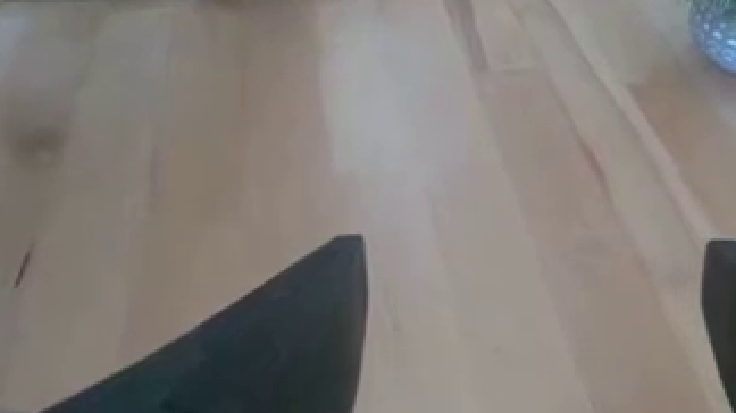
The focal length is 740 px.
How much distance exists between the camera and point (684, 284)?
0.336 m

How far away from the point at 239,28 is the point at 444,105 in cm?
16.1

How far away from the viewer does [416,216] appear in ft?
1.239

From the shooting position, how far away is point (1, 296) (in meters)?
0.357

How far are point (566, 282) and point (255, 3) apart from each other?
31.8 cm

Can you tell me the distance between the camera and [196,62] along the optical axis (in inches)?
19.18

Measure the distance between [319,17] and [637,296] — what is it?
0.302 metres

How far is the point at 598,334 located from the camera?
1.048 ft

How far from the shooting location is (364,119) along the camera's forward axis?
1.434 feet

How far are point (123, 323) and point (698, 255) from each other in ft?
0.877

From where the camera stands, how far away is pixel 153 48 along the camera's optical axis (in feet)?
1.641

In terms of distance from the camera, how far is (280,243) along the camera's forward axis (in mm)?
370

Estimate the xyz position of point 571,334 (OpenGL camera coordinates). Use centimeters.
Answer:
(9.0, -5.6, -32.0)

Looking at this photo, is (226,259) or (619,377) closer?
(619,377)

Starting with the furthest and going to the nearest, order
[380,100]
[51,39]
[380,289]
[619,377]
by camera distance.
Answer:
[51,39] → [380,100] → [380,289] → [619,377]

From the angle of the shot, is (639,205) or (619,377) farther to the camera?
(639,205)

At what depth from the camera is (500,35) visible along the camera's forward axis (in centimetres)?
49.8

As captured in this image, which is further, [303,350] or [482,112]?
[482,112]

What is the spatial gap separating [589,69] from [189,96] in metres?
0.250

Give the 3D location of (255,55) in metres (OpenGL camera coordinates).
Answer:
(-0.071, 0.098, -0.489)

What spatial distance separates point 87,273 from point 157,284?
34 millimetres

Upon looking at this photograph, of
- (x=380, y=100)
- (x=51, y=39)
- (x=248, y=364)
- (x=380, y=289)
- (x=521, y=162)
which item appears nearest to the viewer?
(x=248, y=364)

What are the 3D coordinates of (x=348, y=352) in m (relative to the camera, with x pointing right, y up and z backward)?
(-0.002, -0.020, -0.104)
